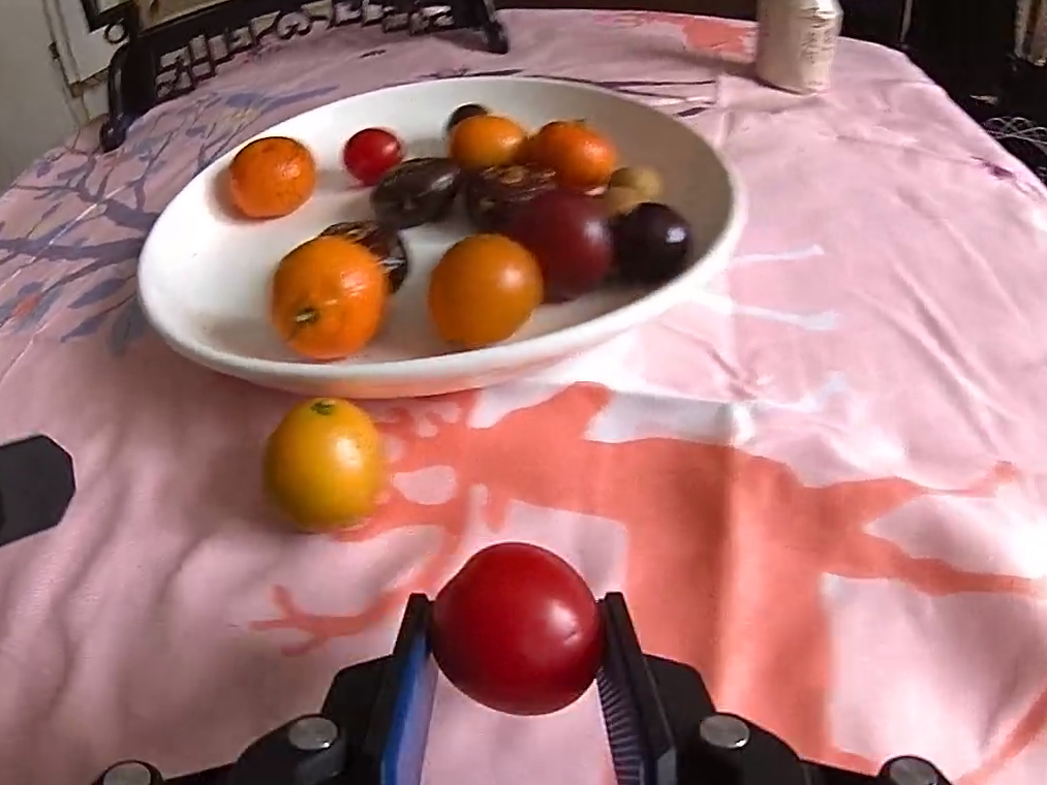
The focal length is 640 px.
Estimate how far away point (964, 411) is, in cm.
18.9
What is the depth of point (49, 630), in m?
0.157
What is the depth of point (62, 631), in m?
0.157
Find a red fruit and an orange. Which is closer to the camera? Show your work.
Red fruit: pixel (520, 626), depth ≈ 10.3 cm
Orange: pixel (324, 461), depth ≈ 16.1 cm
Comparison: 10.3 < 16.1
Answer: red fruit
